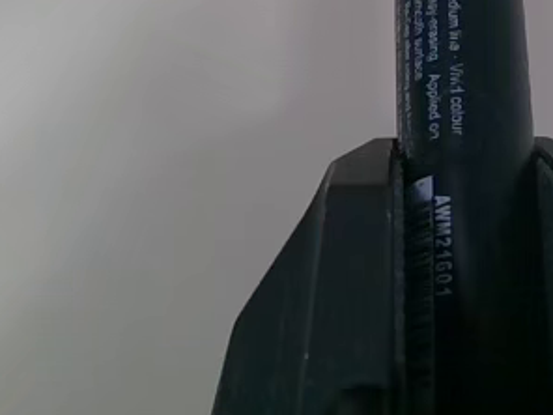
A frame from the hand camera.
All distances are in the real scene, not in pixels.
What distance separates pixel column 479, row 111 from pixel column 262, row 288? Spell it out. Three centimetres.
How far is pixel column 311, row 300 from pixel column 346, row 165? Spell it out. Two centimetres.
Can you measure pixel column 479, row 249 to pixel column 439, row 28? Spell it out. Three centimetres.
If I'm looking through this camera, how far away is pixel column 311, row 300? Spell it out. Six centimetres.
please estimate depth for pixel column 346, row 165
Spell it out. Eight centimetres.
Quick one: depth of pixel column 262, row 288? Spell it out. Seven centimetres.
